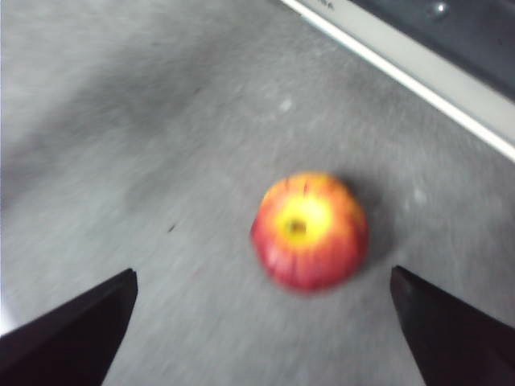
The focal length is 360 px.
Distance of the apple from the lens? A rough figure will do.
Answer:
8 inches
